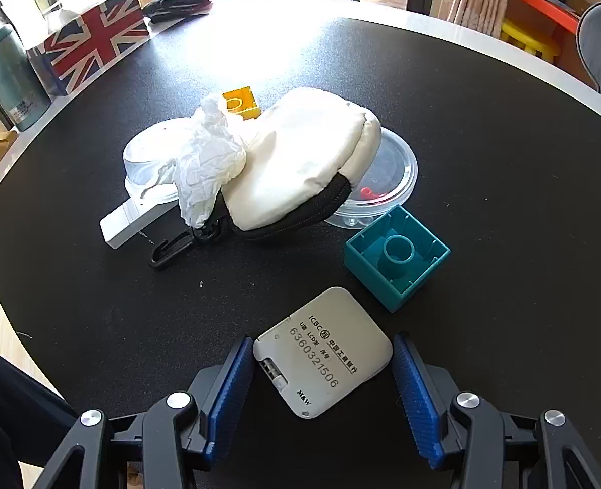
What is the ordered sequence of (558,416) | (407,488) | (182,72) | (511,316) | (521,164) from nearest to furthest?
(558,416) → (407,488) → (511,316) → (521,164) → (182,72)

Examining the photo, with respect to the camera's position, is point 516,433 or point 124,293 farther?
point 124,293

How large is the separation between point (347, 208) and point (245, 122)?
73mm

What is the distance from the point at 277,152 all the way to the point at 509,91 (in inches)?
9.52

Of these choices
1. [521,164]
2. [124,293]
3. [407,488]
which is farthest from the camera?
[521,164]

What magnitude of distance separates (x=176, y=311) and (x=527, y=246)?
185mm

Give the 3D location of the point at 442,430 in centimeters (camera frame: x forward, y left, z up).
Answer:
(6.3, -3.6, -4.7)

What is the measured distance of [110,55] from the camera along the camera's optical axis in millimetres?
324

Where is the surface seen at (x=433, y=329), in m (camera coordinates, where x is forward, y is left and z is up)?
(0.122, -0.057, -0.036)

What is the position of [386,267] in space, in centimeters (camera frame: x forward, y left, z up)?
(11.8, -3.3, -0.9)

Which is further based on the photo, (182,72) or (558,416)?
(182,72)

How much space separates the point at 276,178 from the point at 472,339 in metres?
0.11

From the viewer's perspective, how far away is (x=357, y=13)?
0.32 meters

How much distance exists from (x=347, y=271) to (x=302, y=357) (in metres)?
0.05

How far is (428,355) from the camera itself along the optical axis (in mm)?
116

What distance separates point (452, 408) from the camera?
0.226ft

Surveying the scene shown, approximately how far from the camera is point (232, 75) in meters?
0.24

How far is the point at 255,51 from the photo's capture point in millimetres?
265

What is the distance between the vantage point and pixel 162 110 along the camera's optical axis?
0.22 metres

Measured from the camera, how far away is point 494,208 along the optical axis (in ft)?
0.49

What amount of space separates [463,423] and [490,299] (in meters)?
0.08

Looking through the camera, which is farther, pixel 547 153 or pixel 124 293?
pixel 547 153

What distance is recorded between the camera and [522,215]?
148 mm
